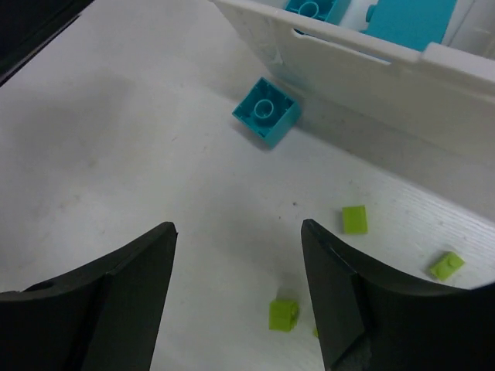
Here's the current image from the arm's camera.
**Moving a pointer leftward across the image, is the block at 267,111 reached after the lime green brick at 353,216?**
yes

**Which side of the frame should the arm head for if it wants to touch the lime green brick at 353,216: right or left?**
right

